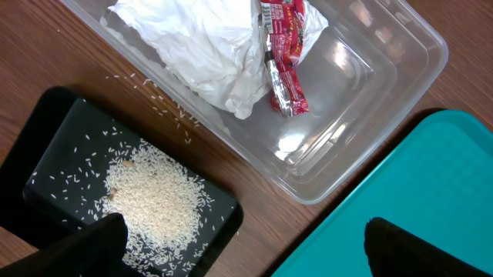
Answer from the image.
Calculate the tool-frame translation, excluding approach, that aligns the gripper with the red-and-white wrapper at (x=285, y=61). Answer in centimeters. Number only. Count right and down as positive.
[+4.1, -2.9]

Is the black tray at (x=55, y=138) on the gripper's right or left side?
left

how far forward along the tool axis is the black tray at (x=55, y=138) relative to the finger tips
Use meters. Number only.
0.217

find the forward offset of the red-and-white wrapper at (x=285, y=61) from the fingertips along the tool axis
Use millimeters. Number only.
207

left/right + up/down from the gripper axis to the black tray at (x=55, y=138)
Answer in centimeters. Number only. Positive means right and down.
[-24.9, +6.8]

